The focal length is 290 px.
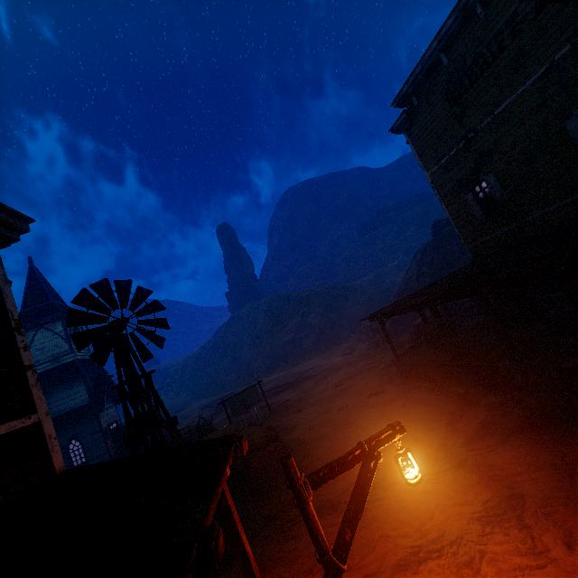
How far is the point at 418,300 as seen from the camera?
481 inches

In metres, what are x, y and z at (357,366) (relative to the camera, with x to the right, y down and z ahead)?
(5.50, 6.22, 23.30)

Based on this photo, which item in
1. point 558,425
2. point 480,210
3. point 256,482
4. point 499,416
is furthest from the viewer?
point 480,210

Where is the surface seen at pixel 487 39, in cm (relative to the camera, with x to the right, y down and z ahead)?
(690, -869, 1006)

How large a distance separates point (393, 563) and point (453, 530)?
4.34ft

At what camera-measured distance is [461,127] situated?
39.1ft

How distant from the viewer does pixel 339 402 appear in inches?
638

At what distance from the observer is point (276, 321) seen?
175 feet

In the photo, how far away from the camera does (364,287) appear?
55.1m

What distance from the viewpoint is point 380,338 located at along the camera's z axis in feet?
94.4

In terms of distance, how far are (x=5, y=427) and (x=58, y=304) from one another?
1026 inches

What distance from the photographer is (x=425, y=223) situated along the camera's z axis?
2601 inches

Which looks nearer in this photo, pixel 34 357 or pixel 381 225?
pixel 34 357

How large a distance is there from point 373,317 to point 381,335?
15.4 metres

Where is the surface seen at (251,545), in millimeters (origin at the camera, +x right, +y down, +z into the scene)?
(-996, 6831, 7684)

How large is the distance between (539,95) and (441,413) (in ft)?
36.1

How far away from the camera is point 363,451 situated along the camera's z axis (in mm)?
3650

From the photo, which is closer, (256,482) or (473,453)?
(473,453)

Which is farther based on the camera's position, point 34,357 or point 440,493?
point 34,357

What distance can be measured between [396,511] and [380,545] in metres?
0.95

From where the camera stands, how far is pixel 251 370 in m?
48.2

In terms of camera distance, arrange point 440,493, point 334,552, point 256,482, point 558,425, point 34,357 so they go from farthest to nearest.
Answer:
point 34,357 → point 256,482 → point 558,425 → point 440,493 → point 334,552

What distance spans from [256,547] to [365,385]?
36.8 ft
